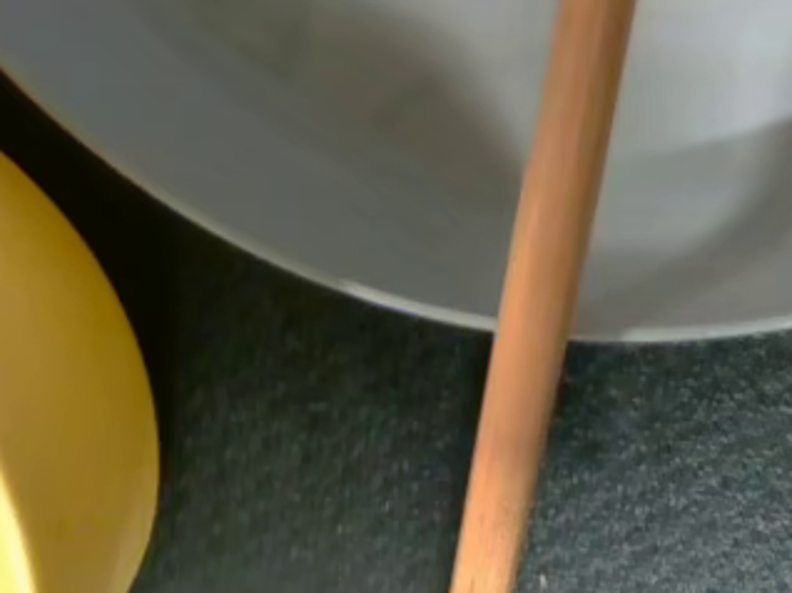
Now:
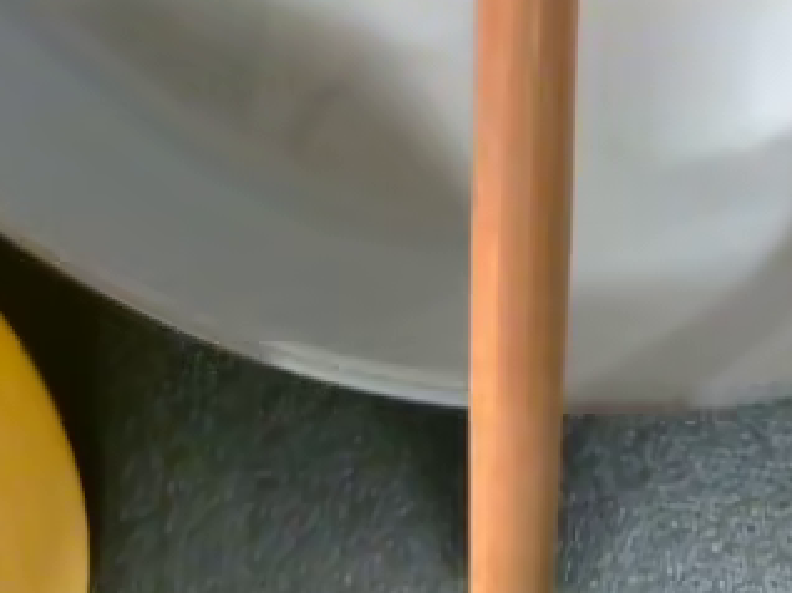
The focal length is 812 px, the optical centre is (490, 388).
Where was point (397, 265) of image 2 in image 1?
[449, 219]
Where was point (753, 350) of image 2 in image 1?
[750, 293]
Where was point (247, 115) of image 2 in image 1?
[325, 88]
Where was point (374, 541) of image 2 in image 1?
[412, 472]
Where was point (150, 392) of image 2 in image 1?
[220, 331]
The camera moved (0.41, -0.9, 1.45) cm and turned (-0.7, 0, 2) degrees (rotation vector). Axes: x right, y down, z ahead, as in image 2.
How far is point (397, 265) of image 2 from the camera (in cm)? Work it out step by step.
Same point in image 1: (449, 219)
Lens distortion: small
Corrected for the turn = (449, 219) rotated by (0.7, 0, -2) degrees = (443, 210)
Shift in y = 210 − 265 = -55 px
Pixels from centre = 210 − 388 = -178 px
Depth = (focal length × move down − pixels from centre × move ahead) ÷ shift = (812 × (-0.9) − (-178) × 1.45) ÷ (-55) = (-730.8 − (-258.1)) ÷ (-55) = -472.7 ÷ (-55) = 8.6 cm
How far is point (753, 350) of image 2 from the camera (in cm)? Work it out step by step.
Same point in image 1: (750, 293)
Lens distortion: small
Corrected for the turn = (750, 293) rotated by (0.7, 0, -2) degrees = (747, 274)
Shift in y = 274 − 350 = -76 px
Pixels from centre = 274 − 388 = -114 px
Depth = (focal length × move down − pixels from centre × move ahead) ÷ shift = (812 × (-0.9) − (-114) × 1.45) ÷ (-76) = (-730.8 − (-165.3)) ÷ (-76) = -565.5 ÷ (-76) = 7.4 cm
